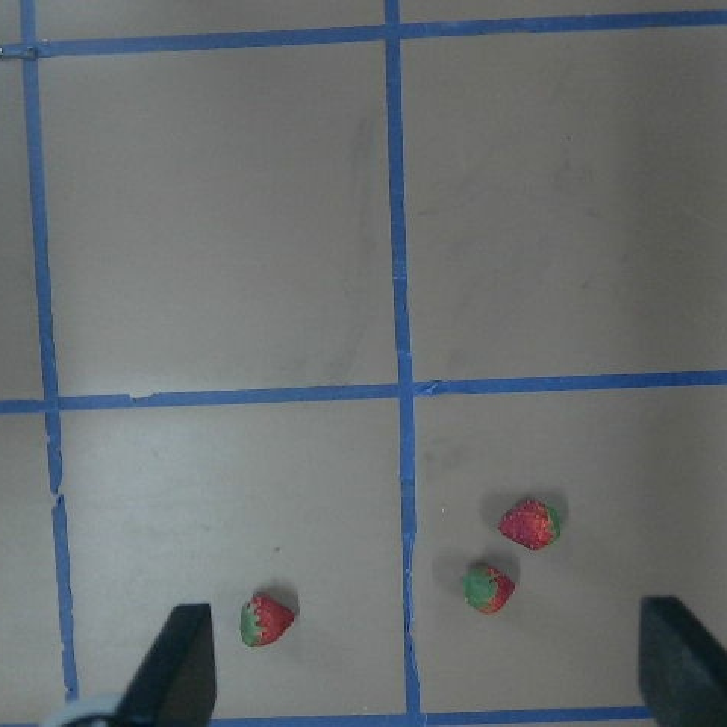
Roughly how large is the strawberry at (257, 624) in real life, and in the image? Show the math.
Real size ≈ 3.3 cm
Edge pixels: (243, 639), (279, 603)
Apparent size = sqrt((279 - 243)^2 + (639 - 603)^2) = 51 px
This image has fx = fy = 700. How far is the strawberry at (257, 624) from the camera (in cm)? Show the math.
Depth = focal length * real size / apparent size = 700 * 3.3 / 51 = 45.3 cm
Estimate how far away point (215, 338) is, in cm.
47.8
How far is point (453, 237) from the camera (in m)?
0.47
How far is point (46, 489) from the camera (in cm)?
48.7
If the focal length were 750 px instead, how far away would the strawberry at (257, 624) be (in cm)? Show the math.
Depth = focal length * real size / apparent size = 750 * 3.3 / 51 = 48.5 cm
